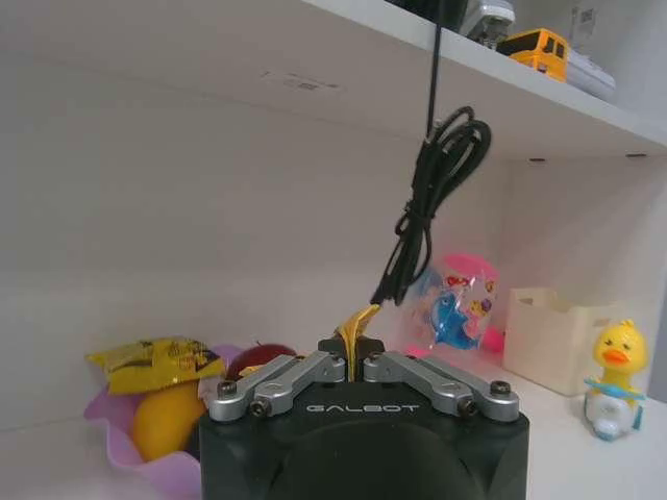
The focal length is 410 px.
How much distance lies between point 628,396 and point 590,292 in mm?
203

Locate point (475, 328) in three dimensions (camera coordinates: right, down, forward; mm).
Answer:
(196, 101, 543)

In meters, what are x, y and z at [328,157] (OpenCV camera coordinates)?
(0.000, -0.118, 0.505)

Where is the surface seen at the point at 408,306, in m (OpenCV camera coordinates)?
(0.120, 0.081, 0.619)

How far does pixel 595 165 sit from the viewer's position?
1.943 ft

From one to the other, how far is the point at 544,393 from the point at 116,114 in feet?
1.973

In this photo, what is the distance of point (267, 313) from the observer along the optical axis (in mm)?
489

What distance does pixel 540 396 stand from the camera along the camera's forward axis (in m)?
0.528

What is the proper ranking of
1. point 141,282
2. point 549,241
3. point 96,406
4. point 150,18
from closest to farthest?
point 150,18 → point 96,406 → point 141,282 → point 549,241

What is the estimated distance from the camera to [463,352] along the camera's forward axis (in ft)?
1.801

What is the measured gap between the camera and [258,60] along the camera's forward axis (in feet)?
0.988

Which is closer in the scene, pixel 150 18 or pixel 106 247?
pixel 150 18

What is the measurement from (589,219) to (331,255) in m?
0.392

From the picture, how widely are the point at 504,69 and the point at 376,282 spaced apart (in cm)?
33.3

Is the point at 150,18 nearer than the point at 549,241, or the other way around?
the point at 150,18

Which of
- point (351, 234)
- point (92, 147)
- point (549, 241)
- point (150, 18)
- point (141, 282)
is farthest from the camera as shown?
point (549, 241)

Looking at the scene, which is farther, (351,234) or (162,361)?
(351,234)

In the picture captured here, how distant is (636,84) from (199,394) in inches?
26.21

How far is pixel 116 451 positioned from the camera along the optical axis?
0.269 meters

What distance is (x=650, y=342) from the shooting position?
544 mm

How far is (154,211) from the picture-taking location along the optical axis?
0.406 metres

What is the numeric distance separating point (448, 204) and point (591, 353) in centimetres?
28.1

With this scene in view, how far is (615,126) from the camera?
40.8 centimetres
